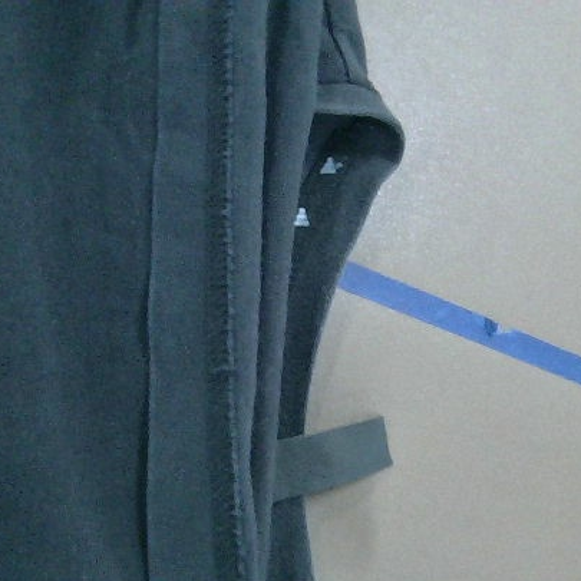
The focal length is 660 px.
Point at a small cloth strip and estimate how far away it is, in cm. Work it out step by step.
Location: (332, 458)
Edges: (323, 432), (336, 488)
Span in pixels = √((336 − 323)² + (488 − 432)²) = 57 px
Real span ≈ 1.7 cm
Depth = focal length × real span ÷ span in pixels = 660 × 1.7 ÷ 57 = 19.7 cm
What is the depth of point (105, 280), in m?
0.172
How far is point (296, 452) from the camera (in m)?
0.187
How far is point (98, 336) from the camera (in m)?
0.169
